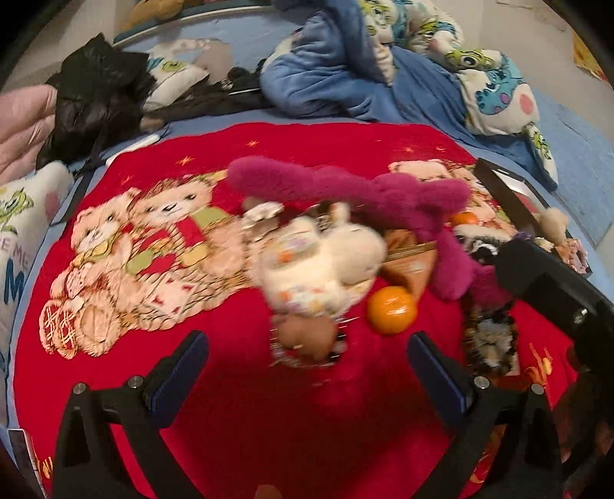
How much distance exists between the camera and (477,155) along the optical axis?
53.8 centimetres

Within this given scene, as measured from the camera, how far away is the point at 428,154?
0.433m

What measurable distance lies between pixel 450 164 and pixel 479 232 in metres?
0.278

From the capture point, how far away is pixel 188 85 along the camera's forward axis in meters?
0.677

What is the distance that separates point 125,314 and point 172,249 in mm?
89

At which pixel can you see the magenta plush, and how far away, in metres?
(403, 199), 0.198 metres

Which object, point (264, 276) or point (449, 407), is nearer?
point (449, 407)

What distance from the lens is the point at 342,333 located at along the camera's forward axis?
0.180 m

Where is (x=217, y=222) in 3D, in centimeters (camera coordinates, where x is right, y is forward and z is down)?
(-10.6, 26.1, -4.7)

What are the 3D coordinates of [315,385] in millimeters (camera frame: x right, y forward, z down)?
(6, 152, 88)

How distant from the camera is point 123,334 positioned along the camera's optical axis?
0.152 m

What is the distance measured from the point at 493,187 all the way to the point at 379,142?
10.41 inches

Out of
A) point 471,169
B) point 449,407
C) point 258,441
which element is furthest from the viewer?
point 471,169

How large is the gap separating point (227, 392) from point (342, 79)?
0.772 metres

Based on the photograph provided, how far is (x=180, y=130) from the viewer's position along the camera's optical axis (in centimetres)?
54.4

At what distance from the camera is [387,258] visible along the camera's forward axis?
8.19 inches

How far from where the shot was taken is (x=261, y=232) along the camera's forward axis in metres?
0.237

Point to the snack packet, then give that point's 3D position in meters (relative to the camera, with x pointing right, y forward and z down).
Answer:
(408,261), at (0.089, 0.193, -0.001)

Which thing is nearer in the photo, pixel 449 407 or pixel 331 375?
pixel 449 407
